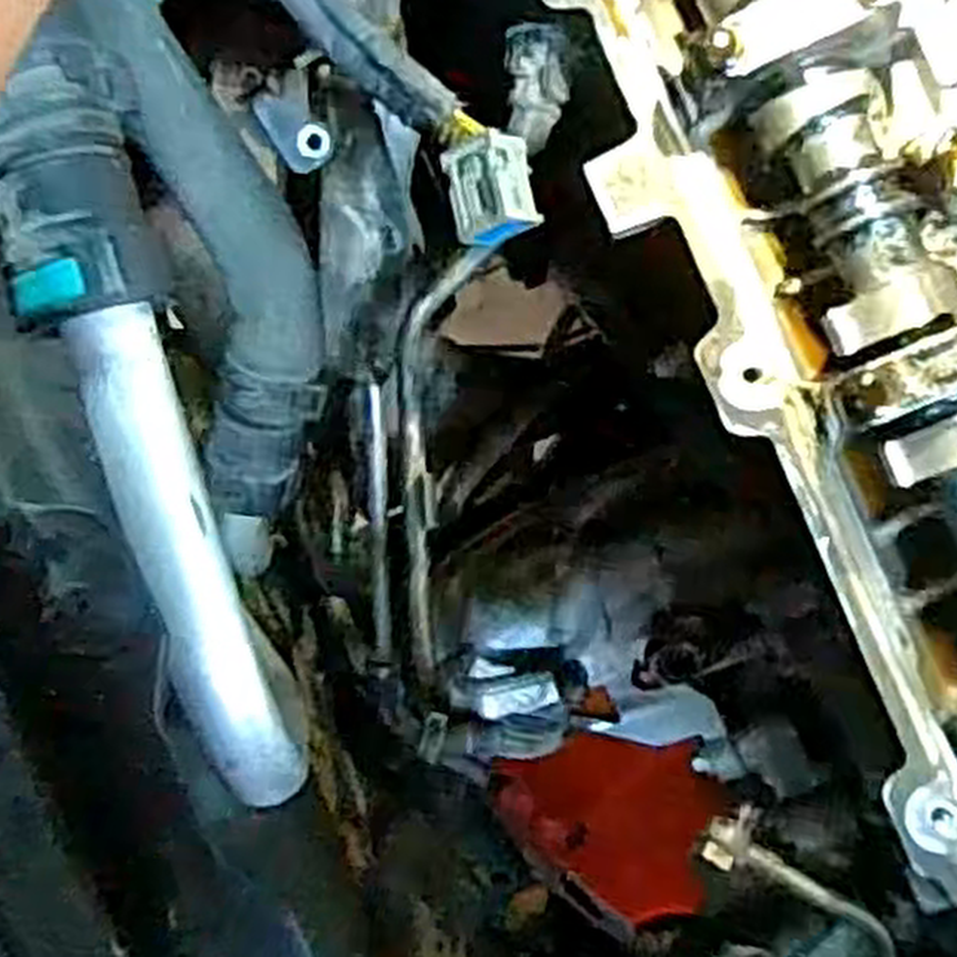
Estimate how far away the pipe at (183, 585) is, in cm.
22.9
